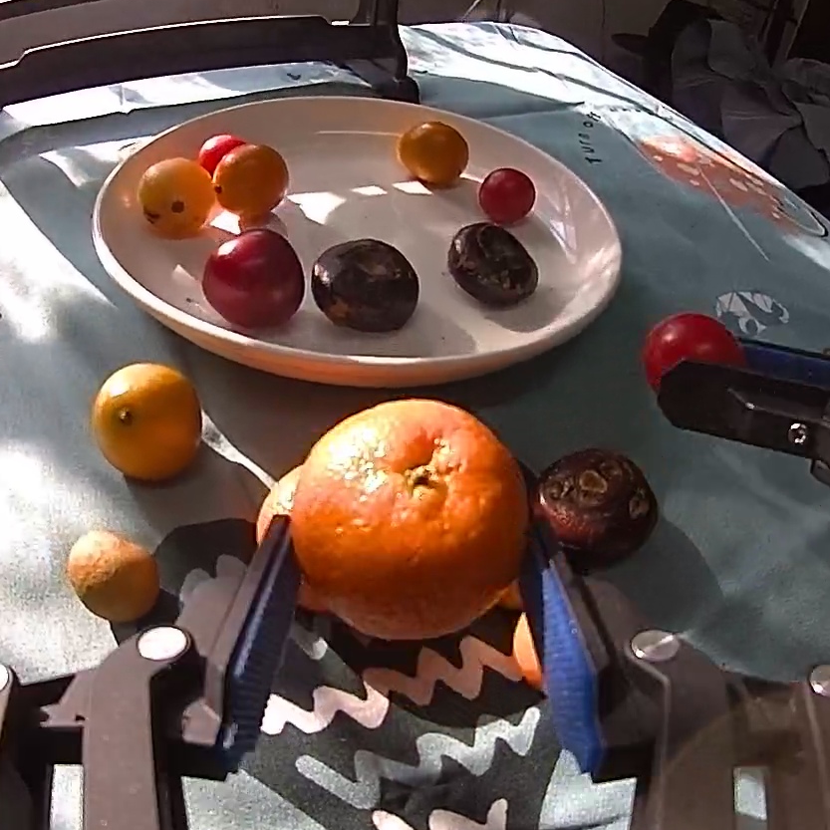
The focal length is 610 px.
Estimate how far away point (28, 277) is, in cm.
25.7
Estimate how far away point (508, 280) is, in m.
0.262
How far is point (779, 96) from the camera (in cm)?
94.0
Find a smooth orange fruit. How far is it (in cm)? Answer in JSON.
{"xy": [409, 511], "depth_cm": 10.5}
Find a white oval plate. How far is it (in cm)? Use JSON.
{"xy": [337, 141], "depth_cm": 36.5}
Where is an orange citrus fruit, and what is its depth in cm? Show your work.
Location: (431, 151)
Opposite edges: (409, 129), (461, 176)
Span in pixels = √((461 - 409)² + (176 - 129)²) = 70 px
Actual span ≈ 4.1 cm
Depth = focal length × actual span / span in pixels = 610 × 4.1 / 70 = 35.7 cm
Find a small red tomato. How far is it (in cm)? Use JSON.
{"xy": [691, 336], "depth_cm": 15.0}
